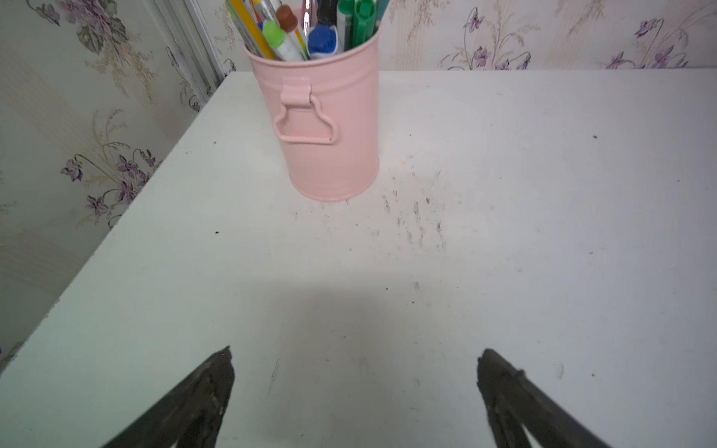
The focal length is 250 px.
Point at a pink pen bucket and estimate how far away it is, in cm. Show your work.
Pixel: (350, 135)
Endpoints: (314, 59), (329, 201)
Size in pixels = sqrt((329 - 314)**2 + (201 - 59)**2) = 143 px
True size ~ 11.3 cm
Distance from the camera = focal length * true size / size in pixels = 250 * 11.3 / 143 = 19.8 cm
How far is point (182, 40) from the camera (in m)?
0.371
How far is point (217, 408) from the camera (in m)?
0.087
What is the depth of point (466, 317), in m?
0.170
